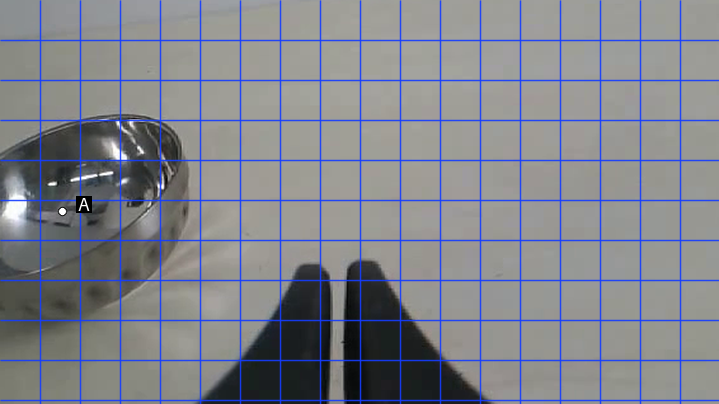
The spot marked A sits 42.2cm from the camera.
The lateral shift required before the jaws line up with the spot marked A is 18.1cm left.
